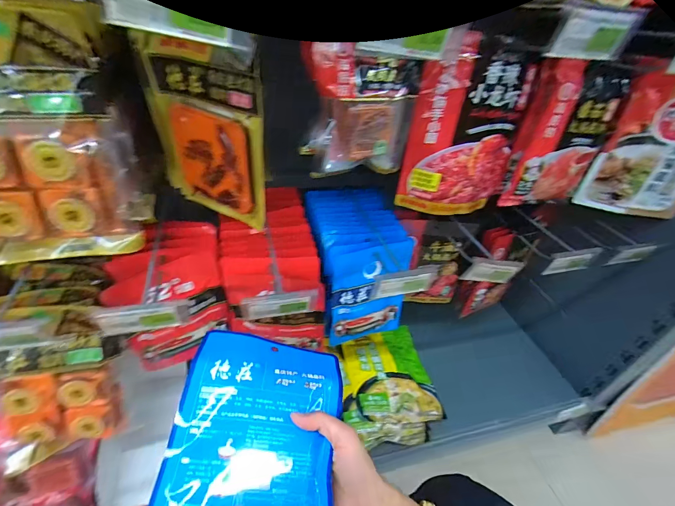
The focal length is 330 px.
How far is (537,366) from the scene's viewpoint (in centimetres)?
87.0

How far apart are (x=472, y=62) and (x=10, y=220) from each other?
0.587m

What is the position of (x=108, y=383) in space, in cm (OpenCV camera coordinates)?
(-31.4, 17.9, 45.7)

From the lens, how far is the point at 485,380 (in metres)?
0.997

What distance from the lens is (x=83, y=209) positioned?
0.370 metres

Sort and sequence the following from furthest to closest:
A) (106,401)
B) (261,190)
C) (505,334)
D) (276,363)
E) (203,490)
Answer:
1. (505,334)
2. (106,401)
3. (261,190)
4. (276,363)
5. (203,490)

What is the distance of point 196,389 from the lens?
32.1 centimetres

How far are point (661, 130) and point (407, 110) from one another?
1.423ft

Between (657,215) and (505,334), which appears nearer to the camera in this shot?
(657,215)

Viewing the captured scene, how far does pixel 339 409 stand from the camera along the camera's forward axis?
0.340 meters

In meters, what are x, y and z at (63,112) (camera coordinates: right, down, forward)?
(-0.267, -0.137, 0.326)

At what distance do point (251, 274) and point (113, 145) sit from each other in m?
0.244

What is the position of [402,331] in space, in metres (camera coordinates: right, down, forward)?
(0.166, 0.200, 0.846)

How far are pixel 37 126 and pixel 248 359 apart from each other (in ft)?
1.023

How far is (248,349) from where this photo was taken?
0.367 meters

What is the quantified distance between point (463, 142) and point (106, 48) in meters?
0.506

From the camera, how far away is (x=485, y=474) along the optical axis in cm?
89.7

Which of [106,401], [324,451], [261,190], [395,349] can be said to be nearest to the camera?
[324,451]

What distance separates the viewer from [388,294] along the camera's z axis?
49.1cm

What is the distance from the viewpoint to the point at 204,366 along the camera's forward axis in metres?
0.335

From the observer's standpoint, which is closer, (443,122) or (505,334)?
(443,122)

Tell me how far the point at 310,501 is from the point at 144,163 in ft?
1.680

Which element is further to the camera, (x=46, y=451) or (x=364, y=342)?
(x=364, y=342)
